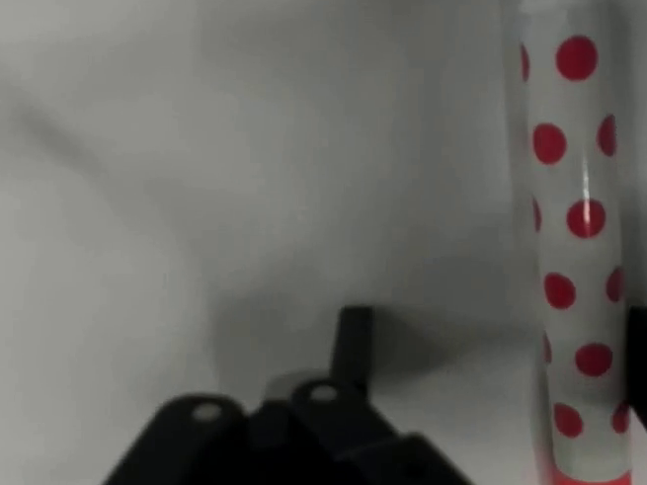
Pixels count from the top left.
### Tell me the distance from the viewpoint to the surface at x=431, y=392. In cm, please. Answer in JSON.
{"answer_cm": 17.0}

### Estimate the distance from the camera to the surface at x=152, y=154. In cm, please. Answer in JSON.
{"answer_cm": 15.5}

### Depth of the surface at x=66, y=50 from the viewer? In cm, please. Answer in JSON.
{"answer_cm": 14.9}

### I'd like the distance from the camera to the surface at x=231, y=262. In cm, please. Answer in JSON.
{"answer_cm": 16.1}

